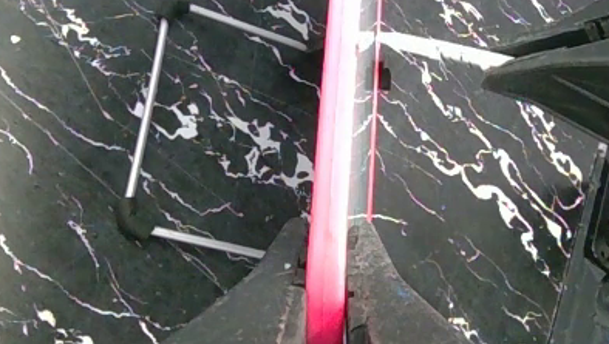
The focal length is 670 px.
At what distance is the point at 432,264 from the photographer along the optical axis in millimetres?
470

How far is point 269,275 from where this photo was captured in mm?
107

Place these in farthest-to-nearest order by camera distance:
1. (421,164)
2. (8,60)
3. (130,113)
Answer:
(421,164) → (130,113) → (8,60)

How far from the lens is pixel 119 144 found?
0.369 meters

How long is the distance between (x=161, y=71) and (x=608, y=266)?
0.425 m

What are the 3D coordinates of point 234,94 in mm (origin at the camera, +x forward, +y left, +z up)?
(424, 44, 49)

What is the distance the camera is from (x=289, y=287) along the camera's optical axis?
101 mm

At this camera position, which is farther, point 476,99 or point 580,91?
point 476,99

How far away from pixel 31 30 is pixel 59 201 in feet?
0.318

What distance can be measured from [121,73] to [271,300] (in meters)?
0.313

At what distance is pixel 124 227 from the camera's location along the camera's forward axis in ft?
1.162

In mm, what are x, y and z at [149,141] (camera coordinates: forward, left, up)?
(380, 87, 18)

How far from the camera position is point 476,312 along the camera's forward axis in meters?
0.480

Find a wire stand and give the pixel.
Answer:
(149,110)

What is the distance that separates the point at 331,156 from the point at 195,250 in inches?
10.71

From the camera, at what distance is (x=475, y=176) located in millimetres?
530

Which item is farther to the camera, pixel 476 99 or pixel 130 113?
pixel 476 99

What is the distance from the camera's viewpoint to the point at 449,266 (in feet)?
1.574
